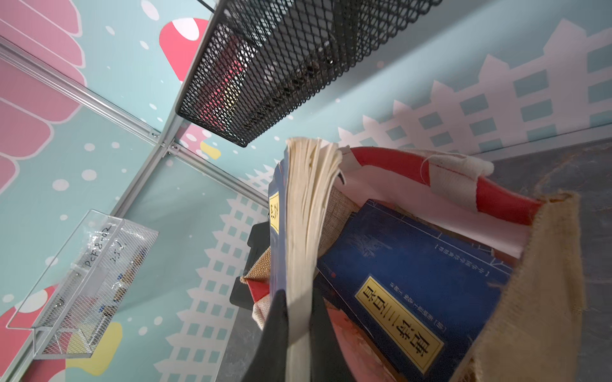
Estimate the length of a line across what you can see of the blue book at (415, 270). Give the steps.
Physical size: about 13.6 cm
Edge pixels: (371, 339), (440, 232)
Size in pixels = sqrt((440 - 371)^2 + (339 - 232)^2) = 127 px
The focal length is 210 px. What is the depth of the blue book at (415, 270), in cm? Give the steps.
Distance = focal length * physical size / size in pixels = 210 * 13.6 / 127 = 22.5 cm
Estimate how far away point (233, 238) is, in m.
0.805
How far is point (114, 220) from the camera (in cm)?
51.3
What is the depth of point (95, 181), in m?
0.578
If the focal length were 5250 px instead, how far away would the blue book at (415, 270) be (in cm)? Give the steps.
Distance = focal length * physical size / size in pixels = 5250 * 13.6 / 127 = 562.2 cm
